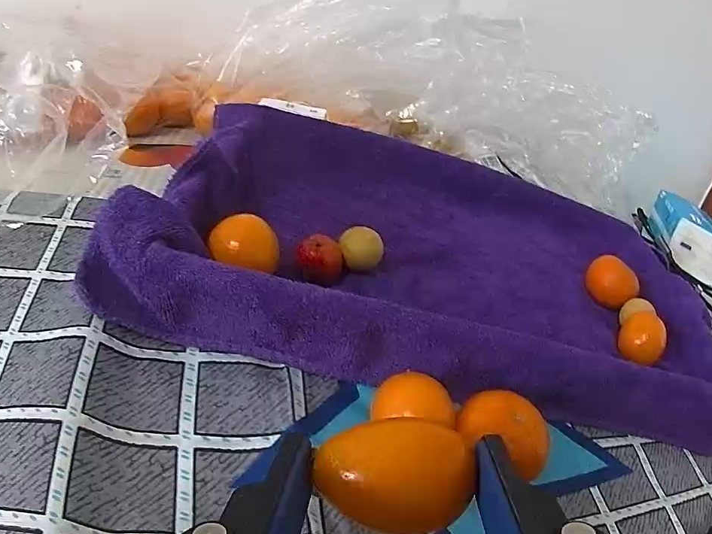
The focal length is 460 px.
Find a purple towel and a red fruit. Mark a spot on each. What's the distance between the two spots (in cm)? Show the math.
Purple towel: at (445, 227), depth ≈ 31.0 cm
Red fruit: at (321, 257), depth ≈ 21.4 cm
Difference across the image ≈ 7.8 cm
Depth difference = 31.0 - 21.4 = 9.6 cm
Total distance = √(difference across the image² + depth difference²) = √(7.8² + 9.6²) = 12.4 cm
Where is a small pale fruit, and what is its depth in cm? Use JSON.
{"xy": [634, 309], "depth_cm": 27.4}
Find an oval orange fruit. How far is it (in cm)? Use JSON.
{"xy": [396, 483], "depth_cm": 10.3}
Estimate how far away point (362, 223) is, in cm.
27.9
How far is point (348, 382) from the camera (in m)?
0.19
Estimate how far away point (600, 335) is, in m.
0.27
